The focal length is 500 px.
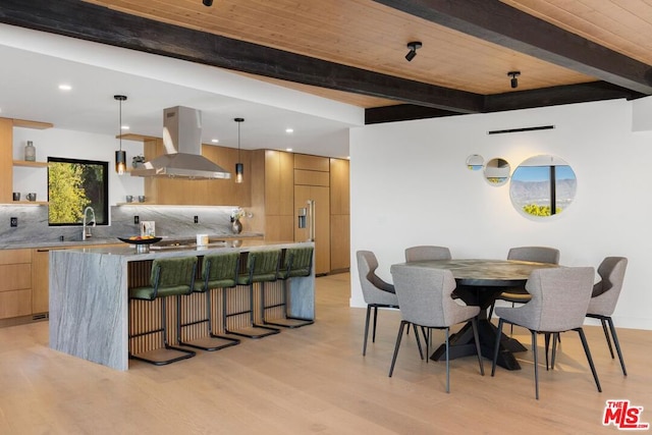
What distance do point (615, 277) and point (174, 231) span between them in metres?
6.35

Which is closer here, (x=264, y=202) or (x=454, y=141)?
(x=454, y=141)

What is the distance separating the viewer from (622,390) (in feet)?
11.8

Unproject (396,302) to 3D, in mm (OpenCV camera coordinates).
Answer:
(645, 770, 4531)

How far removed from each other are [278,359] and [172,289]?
1.13 m

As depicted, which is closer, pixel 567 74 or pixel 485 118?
pixel 567 74

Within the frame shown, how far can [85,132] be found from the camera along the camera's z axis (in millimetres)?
7047

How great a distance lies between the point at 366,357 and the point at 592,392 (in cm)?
178

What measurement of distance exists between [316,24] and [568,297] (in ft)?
9.06

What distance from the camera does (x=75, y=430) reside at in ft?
9.76

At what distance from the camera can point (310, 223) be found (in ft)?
31.8

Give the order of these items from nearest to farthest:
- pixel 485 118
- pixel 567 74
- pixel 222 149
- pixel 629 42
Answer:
pixel 629 42 → pixel 567 74 → pixel 485 118 → pixel 222 149

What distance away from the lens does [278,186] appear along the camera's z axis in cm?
922

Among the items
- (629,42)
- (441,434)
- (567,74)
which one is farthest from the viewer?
(567,74)

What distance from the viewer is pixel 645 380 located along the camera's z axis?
379 cm

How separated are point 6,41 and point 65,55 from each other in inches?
15.6

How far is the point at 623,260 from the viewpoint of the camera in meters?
4.19

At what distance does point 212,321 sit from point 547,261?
3587 mm

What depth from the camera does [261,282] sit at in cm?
550

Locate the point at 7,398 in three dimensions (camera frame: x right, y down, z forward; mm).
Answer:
(-2233, 1272, 3490)

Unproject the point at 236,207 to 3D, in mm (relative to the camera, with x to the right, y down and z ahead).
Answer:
(-1633, -187, 9117)

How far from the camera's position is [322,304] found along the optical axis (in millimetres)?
7066

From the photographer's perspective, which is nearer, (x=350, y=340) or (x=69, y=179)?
(x=350, y=340)
